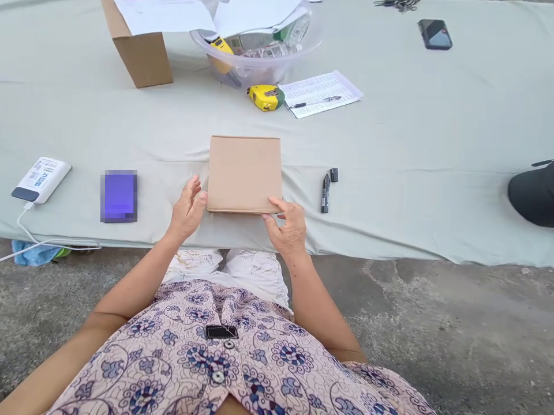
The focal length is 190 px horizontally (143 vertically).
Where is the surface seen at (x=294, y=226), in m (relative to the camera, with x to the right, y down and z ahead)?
(0.028, 0.044, 0.357)

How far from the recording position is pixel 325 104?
589 mm

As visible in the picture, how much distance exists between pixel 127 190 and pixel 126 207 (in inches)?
2.20

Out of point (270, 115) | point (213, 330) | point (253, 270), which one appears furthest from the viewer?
point (270, 115)

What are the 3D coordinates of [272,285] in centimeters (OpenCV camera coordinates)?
(-1.3, 24.4, 45.8)

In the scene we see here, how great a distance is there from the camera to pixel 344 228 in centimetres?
52.9

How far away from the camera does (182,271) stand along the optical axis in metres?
0.393

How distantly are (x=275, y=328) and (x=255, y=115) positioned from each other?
615 mm

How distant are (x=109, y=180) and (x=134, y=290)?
13.37 inches

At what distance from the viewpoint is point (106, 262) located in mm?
699

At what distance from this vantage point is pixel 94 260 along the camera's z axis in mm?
684

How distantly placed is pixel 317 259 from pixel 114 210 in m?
0.894

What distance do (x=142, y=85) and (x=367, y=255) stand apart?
0.826 meters

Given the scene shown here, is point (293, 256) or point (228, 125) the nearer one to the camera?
point (293, 256)

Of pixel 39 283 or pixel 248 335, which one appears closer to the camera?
pixel 248 335

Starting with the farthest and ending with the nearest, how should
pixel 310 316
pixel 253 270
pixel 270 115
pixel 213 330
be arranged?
pixel 270 115 → pixel 253 270 → pixel 310 316 → pixel 213 330

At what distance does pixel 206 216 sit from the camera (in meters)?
0.422

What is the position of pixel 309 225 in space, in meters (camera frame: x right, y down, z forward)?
(0.073, 0.059, 0.501)

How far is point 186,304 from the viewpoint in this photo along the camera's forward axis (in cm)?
25.1

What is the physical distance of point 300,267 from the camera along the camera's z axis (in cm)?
36.0

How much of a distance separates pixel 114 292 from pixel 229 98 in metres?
0.666

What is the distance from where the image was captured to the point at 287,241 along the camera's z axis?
0.351 metres
